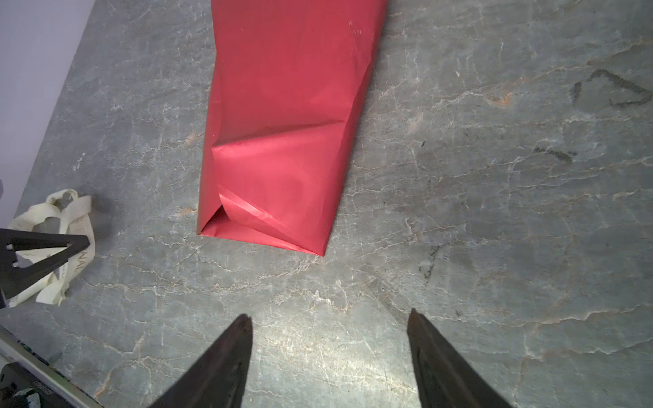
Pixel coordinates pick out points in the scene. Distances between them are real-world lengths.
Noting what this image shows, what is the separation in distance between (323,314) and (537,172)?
22.4 cm

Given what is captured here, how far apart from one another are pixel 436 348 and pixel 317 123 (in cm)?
19.3

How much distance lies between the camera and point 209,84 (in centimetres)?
34.1

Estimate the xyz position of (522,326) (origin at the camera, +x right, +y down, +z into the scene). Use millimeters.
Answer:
(148, 94, 177)

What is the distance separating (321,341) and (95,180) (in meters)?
0.45

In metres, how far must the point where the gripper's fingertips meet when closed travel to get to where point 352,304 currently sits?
0.13

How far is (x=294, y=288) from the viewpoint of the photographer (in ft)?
0.78

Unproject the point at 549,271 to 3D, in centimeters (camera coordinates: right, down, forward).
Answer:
(17.1, 5.5, 17.8)

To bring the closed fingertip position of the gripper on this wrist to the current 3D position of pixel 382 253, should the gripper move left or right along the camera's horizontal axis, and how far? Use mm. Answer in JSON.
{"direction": "right", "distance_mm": 52}

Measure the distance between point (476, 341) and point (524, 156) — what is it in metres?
0.15

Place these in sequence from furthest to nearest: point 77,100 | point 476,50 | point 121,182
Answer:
point 77,100 → point 121,182 → point 476,50

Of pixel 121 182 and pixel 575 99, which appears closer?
pixel 575 99

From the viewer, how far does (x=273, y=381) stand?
8.96 inches

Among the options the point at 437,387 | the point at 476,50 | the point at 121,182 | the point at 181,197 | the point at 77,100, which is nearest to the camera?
the point at 437,387

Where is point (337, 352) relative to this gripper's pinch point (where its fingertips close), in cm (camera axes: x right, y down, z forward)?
(0.8, 8.6, 12.0)

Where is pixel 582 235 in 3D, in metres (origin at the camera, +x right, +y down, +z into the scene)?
(0.195, 0.028, 0.176)

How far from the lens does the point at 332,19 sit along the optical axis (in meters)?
0.23

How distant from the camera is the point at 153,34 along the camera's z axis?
415mm

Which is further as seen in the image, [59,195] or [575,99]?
[59,195]

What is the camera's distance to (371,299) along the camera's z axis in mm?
214

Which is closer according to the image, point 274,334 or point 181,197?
point 274,334

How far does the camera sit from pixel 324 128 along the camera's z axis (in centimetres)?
21.8

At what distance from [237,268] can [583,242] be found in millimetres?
317

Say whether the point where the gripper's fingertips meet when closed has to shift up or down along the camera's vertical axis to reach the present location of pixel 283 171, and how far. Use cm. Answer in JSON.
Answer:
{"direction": "up", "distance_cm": 7.2}

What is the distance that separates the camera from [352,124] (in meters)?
0.23

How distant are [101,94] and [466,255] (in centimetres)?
63.8

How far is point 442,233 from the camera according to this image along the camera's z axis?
206 millimetres
